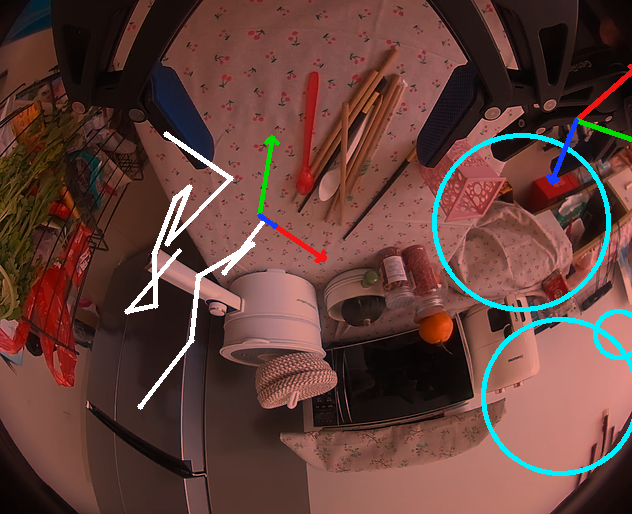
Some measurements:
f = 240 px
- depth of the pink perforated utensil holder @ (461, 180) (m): 0.243
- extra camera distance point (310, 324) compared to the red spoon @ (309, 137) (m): 0.183
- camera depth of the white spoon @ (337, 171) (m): 0.340
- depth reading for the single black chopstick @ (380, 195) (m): 0.384
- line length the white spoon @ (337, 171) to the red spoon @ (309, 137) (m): 0.067
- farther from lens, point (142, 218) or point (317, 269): point (142, 218)
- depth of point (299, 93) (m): 0.252
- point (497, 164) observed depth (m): 0.332
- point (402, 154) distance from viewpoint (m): 0.327
